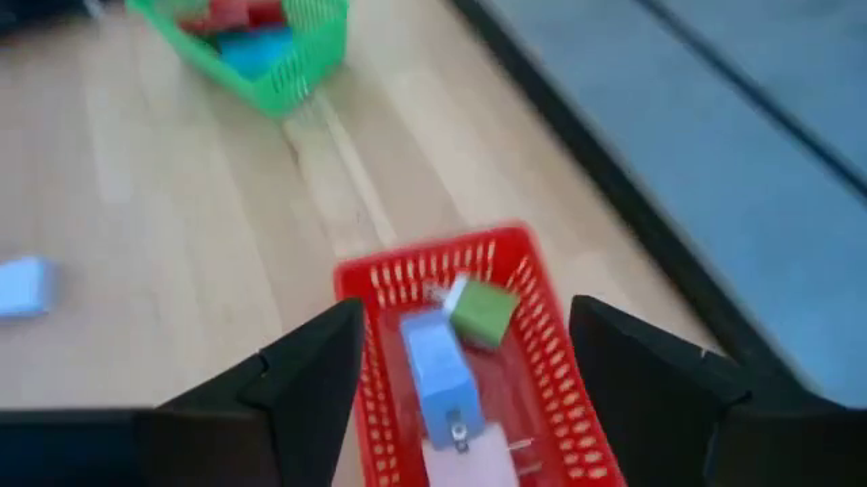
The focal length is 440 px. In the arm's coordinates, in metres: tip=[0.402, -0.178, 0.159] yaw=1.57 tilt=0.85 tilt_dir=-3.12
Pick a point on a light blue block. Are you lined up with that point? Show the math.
Light blue block: at (447, 390)
Where the gripper would land if it went straight down: (461, 390)
Offset right in the picture ≈ -0.007 m
Offset up in the picture ≈ 0.000 m
Picture right, in the arm's axes = (cos(yaw), sin(yaw)) = (cos(1.57), sin(1.57)) = (0.001, 1.000)
Picture up, in the arm's axes = (-sin(yaw), cos(yaw)) = (-1.000, 0.001)
Move = offset right × picture right + offset up × picture up = -0.007 × (0.001, 1.000) + 0.000 × (-1.000, 0.001) = (0.000, -0.007) m
New position = tip + move = (0.402, -0.178) + (0.000, -0.007) = (0.402, -0.185) m
Length of the move = √(0.000² + (-0.007)²) = 0.007 m
Lined up (within 0.02 m)? 0.007 < 0.02, so yes
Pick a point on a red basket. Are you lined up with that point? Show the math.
Red basket: at (531, 386)
Where the gripper would land if it went straight down: (461, 390)
Offset right in the picture ≈ 0.044 m
Offset up in the picture ≈ 0.012 m
Picture right, in the arm's axes = (cos(yaw), sin(yaw)) = (cos(1.57), sin(1.57)) = (0.001, 1.000)
Picture up, in the arm's axes = (-sin(yaw), cos(yaw)) = (-1.000, 0.001)
Move = offset right × picture right + offset up × picture up = 0.044 × (0.001, 1.000) + 0.012 × (-1.000, 0.001) = (-0.012, 0.044) m
New position = tip + move = (0.402, -0.178) + (-0.012, 0.044) = (0.390, -0.134) m
Length of the move = √((-0.012)² + 0.044²) = 0.046 m
Lined up (within 0.02 m)? 0.046 ≥ 0.02, so no
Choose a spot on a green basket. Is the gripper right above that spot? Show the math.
Green basket: at (275, 92)
Where the gripper would land if it went straight down: (461, 390)
Offset right in the picture ≈ -0.136 m
Offset up in the picture ≈ 0.227 m
Picture right, in the arm's axes = (cos(yaw), sin(yaw)) = (cos(1.57), sin(1.57)) = (0.001, 1.000)
Picture up, in the arm's axes = (-sin(yaw), cos(yaw)) = (-1.000, 0.001)
Move = offset right × picture right + offset up × picture up = -0.136 × (0.001, 1.000) + 0.227 × (-1.000, 0.001) = (-0.227, -0.136) m
New position = tip + move = (0.402, -0.178) + (-0.227, -0.136) = (0.175, -0.314) m
Length of the move = √((-0.227)² + (-0.136)²) = 0.265 m
Lined up (within 0.02 m)? 0.265 ≥ 0.02, so no
